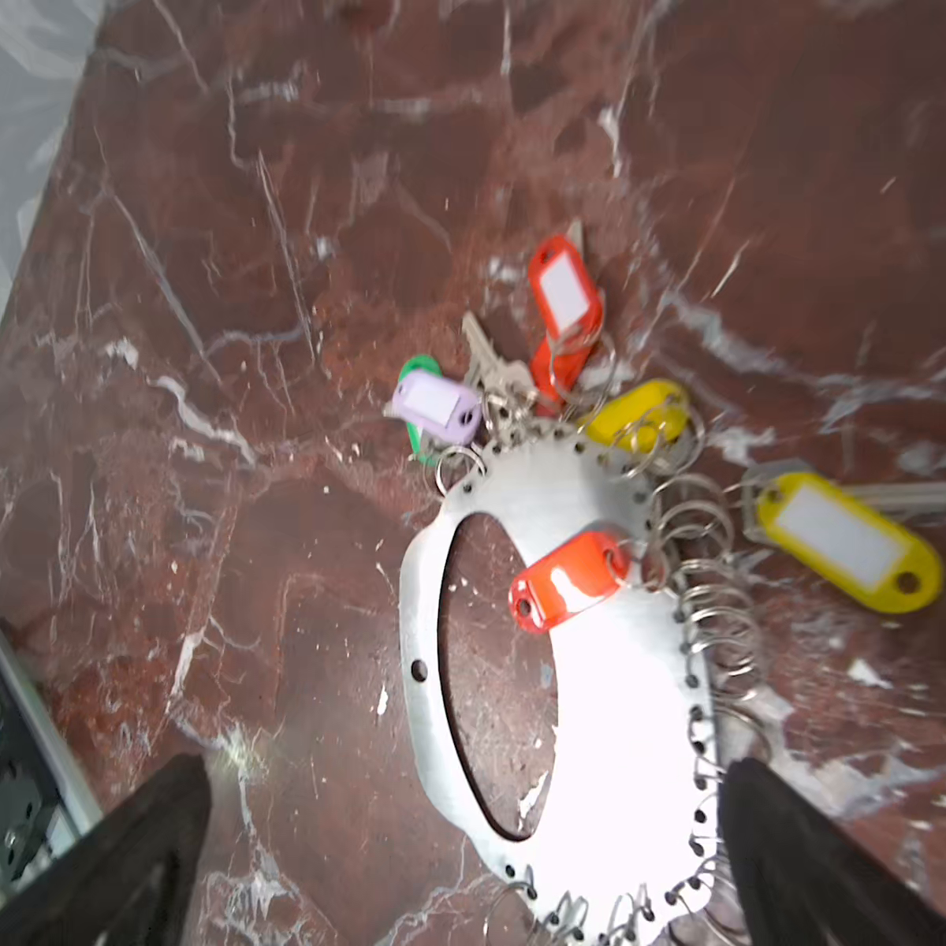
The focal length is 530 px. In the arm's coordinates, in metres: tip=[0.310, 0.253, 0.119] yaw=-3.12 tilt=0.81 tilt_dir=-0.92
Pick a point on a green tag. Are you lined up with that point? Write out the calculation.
Green tag: pixel (412, 364)
Spot straight below the gripper: (612, 676)
Error right in the picture ≈ -0.086 m
Error up in the picture ≈ 0.122 m
Picture right, in the arm's axes = (cos(yaw), sin(yaw)) = (cos(-3.12), sin(-3.12)) = (-1.000, -0.022)
Picture up, in the arm's axes = (-sin(yaw), cos(yaw)) = (0.022, -1.000)
Move = error right · picture right + error up · picture up = -0.086 · (-1.000, -0.022) + 0.122 · (0.022, -1.000) = (0.089, -0.120) m
Goal = tip + move = (0.310, 0.253) + (0.089, -0.120) = (0.399, 0.133) m
Distance to move = √(0.089² + (-0.120)²) = 0.149 m
Lined up (within 0.02 m)? 0.149 ≥ 0.02, so no
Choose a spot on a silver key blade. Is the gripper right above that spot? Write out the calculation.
Silver key blade: pixel (907, 494)
Spot straight below the gripper: (612, 676)
Error right in the picture ≈ 0.085 m
Error up in the picture ≈ 0.054 m
Picture right, in the arm's axes = (cos(yaw), sin(yaw)) = (cos(-3.12), sin(-3.12)) = (-1.000, -0.022)
Picture up, in the arm's axes = (-sin(yaw), cos(yaw)) = (0.022, -1.000)
Move = error right · picture right + error up · picture up = 0.085 · (-1.000, -0.022) + 0.054 · (0.022, -1.000) = (-0.084, -0.056) m
Goal = tip + move = (0.310, 0.253) + (-0.084, -0.056) = (0.226, 0.197) m
Distance to move = √((-0.084)² + (-0.056)²) = 0.101 m
Lined up (within 0.02 m)? 0.101 ≥ 0.02, so no
